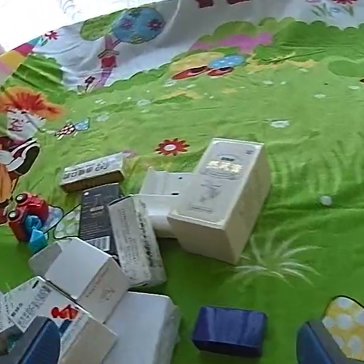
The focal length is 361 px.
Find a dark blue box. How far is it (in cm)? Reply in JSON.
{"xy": [229, 331], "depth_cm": 23.6}
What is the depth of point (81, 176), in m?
0.401
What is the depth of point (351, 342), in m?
0.226
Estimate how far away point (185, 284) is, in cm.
29.7
